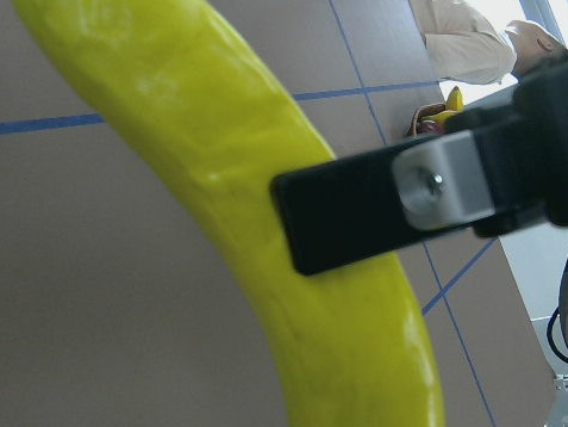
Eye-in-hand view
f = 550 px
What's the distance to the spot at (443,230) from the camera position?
about 11.0 centimetres
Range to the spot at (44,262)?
about 46.8 centimetres
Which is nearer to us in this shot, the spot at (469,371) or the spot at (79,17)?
the spot at (79,17)
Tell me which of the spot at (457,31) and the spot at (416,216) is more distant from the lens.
the spot at (457,31)
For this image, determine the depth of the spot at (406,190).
about 11.2 centimetres
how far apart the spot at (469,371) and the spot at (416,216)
about 98.5 centimetres
